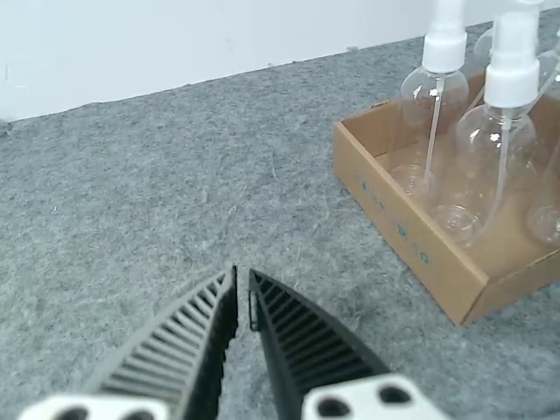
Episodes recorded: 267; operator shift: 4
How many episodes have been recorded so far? So far, 267 episodes have been recorded.
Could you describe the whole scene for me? A black, ribbed two-fingered gripper reaches in from the bottom over a grey, felt-like surface. On the right, an open cardboard box holds several clear bottles with white tops. A plain white surface runs along the back.
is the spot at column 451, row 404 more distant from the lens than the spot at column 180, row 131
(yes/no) no
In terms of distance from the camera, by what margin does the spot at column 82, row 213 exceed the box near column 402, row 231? 8.3 centimetres
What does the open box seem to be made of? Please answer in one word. Cardboard
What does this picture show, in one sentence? It shows a gripper above a grey fuzzy surface, with an open box of clear, white-topped bottles off to the right.
